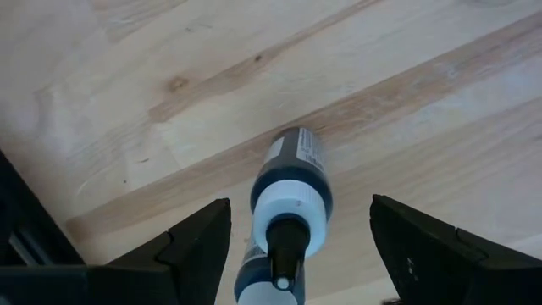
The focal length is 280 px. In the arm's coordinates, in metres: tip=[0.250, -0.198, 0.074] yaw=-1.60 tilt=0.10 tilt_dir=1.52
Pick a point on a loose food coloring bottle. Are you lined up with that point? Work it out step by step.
Loose food coloring bottle: at (290, 203)
Spot straight below the gripper: (298, 203)
Offset right in the image ≈ -0.003 m
Offset up in the image ≈ 0.003 m
Image right, in the arm's axes = (cos(yaw), sin(yaw)) = (cos(-1.60), sin(-1.60)) = (-0.029, -1.000)
Image up, in the arm's axes = (-sin(yaw), cos(yaw)) = (1.000, -0.029)
Move = offset right × image right + offset up × image up = -0.003 × (-0.029, -1.000) + 0.003 × (1.000, -0.029) = (0.003, 0.003) m
New position = tip + move = (0.250, -0.198) + (0.003, 0.003) = (0.253, -0.195) m
Length of the move = √(0.003² + 0.003²) = 0.004 m
Lined up (within 0.02 m)? 0.004 < 0.02, so yes
